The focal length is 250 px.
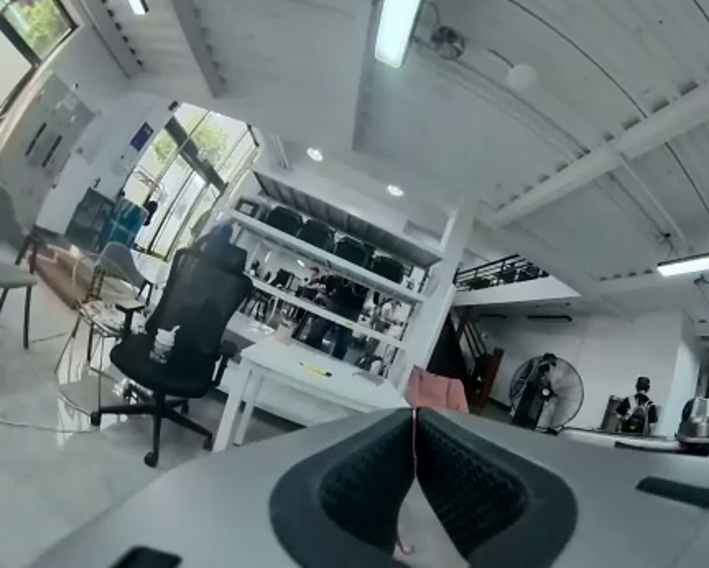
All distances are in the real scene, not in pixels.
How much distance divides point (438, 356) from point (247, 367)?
5436 millimetres

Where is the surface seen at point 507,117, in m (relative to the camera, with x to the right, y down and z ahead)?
(1.236, -1.477, 1.655)

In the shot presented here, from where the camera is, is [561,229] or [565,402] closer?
[565,402]

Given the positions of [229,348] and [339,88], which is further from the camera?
[339,88]

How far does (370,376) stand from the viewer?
162.1cm

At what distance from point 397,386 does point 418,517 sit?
126.7 centimetres

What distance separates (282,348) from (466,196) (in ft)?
9.141

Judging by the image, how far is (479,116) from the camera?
71.08 inches

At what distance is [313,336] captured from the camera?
282.1cm

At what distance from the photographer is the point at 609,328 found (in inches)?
129.30

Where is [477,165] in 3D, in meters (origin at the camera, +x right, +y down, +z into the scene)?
(1.307, -1.344, 2.382)

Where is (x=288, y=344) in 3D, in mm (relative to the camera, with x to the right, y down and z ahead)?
(-432, 388, 1618)

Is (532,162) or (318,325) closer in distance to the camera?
(532,162)

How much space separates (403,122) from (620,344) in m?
5.338

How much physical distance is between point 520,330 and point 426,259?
494.1cm

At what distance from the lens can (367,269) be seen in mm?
2402

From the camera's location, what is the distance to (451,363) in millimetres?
5675

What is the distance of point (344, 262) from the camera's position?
7.179 ft

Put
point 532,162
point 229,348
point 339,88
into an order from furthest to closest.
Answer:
point 339,88 → point 532,162 → point 229,348

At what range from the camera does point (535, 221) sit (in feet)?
8.575

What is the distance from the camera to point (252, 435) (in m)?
1.927

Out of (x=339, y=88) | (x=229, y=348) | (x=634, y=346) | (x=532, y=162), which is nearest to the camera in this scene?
(x=229, y=348)

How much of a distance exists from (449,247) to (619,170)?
1965 millimetres
